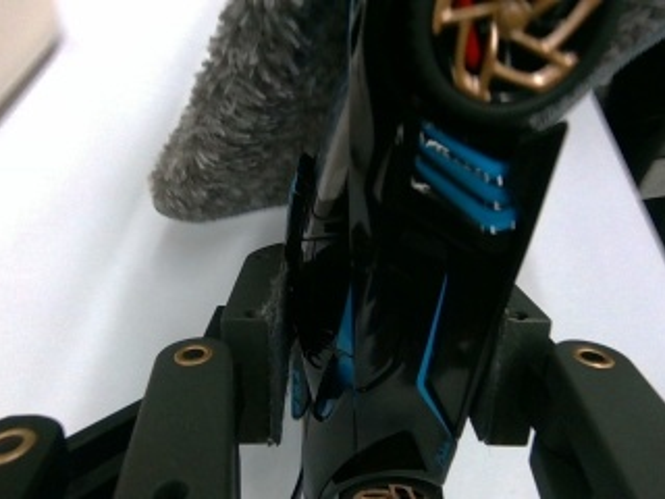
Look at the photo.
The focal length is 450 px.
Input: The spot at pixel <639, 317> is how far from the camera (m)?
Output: Its depth is about 0.175 m.
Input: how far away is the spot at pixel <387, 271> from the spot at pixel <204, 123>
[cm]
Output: It comes to 7.3 cm.
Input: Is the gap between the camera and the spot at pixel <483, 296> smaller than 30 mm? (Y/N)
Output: N
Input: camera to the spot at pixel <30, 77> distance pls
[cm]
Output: The spot at pixel <30, 77> sits about 23.9 cm away.
